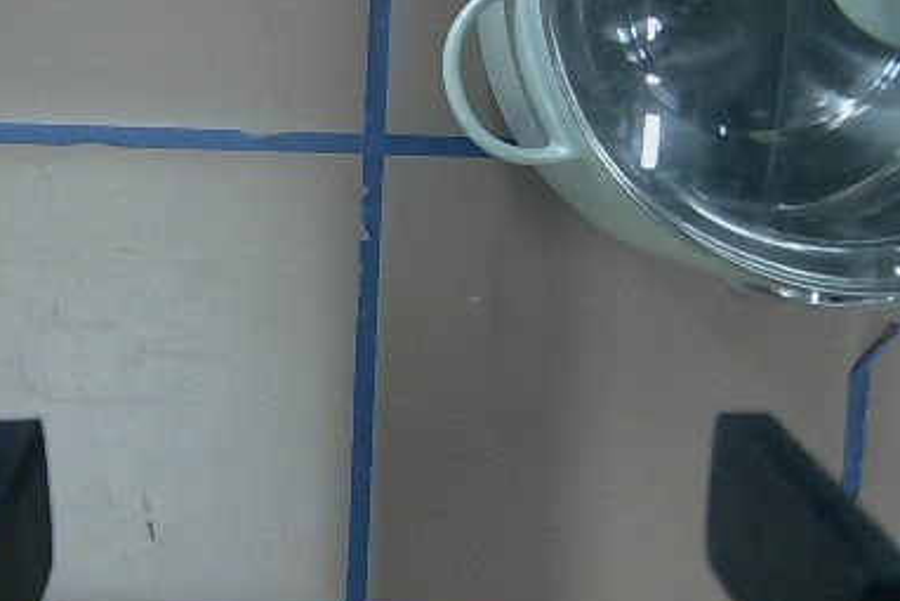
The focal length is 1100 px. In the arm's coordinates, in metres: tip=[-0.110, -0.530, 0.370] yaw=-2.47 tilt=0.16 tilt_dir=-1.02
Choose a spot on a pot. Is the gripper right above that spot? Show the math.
Pot: at (752, 17)
Spot straight below the gripper: (325, 223)
Offset right in the image ≈ 0.170 m
Offset up in the image ≈ 0.087 m
Image right, in the arm's axes = (cos(yaw), sin(yaw)) = (cos(-2.47), sin(-2.47)) = (-0.783, -0.622)
Image up, in the arm's axes = (-sin(yaw), cos(yaw)) = (0.622, -0.783)
Move = offset right · image right + offset up · image up = 0.170 · (-0.783, -0.622) + 0.087 · (0.622, -0.783) = (-0.079, -0.174) m
Goal = tip + move = (-0.110, -0.530) + (-0.079, -0.174) = (-0.189, -0.704) m
Length of the move = √((-0.079)² + (-0.174)²) = 0.191 m
Lined up (within 0.02 m)? 0.191 ≥ 0.02, so no
